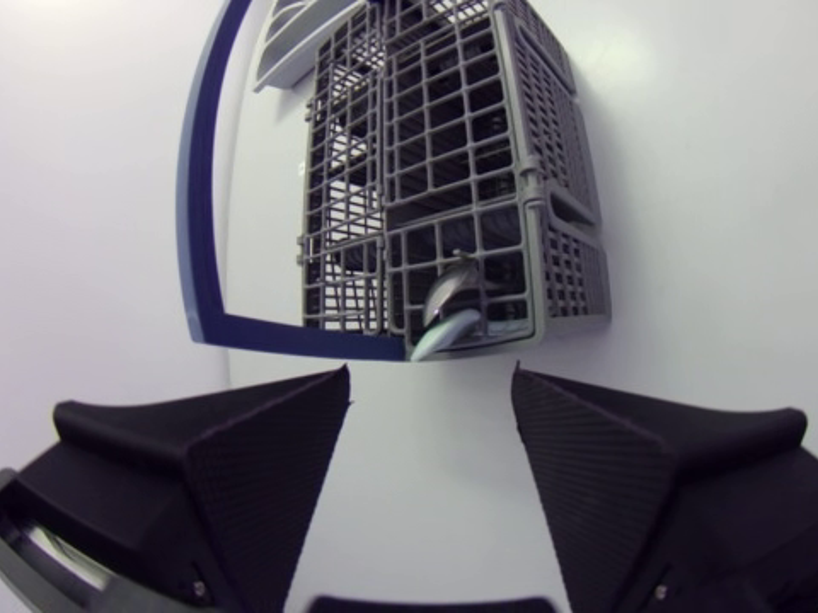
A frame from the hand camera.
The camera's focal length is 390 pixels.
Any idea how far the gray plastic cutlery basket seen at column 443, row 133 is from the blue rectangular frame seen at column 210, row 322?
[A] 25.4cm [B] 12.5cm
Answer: B
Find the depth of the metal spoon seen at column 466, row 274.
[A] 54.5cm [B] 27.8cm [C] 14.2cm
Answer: C
